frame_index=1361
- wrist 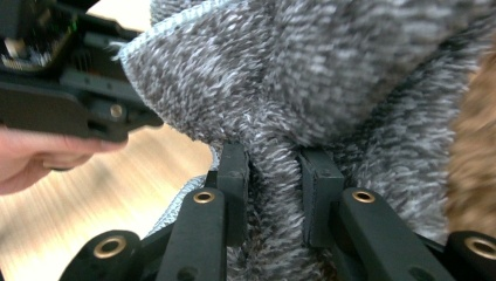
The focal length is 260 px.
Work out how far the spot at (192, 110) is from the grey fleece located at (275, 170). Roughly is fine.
38mm
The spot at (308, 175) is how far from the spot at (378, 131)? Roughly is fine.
33mm
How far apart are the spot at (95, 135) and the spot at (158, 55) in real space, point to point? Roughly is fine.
73mm
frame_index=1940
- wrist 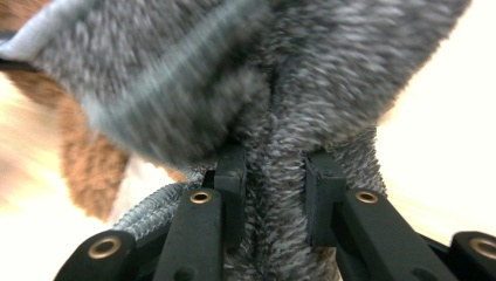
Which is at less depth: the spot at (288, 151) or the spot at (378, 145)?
The spot at (288, 151)
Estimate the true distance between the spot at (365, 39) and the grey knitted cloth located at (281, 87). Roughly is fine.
28mm
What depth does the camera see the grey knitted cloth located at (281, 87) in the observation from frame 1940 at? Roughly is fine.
86mm
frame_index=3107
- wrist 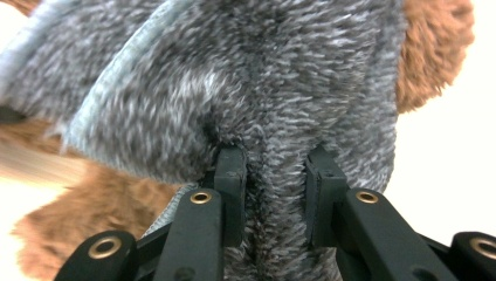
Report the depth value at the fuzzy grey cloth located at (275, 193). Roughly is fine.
88mm
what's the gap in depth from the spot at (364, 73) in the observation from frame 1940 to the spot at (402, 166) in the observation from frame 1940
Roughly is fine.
95mm
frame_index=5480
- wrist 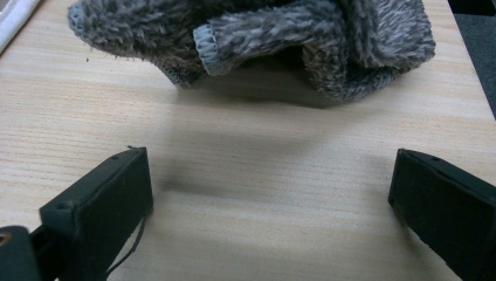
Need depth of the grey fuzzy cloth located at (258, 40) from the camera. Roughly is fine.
77mm
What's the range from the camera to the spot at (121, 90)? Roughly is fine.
124mm
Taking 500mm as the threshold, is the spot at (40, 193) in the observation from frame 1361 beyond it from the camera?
No
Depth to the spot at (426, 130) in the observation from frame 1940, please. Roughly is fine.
175mm
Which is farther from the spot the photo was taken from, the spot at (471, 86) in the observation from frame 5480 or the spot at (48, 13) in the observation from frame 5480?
The spot at (48, 13) in the observation from frame 5480
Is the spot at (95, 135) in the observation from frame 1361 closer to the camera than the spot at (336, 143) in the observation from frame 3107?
No
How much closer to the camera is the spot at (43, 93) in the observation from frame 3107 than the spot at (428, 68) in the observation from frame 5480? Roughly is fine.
34mm
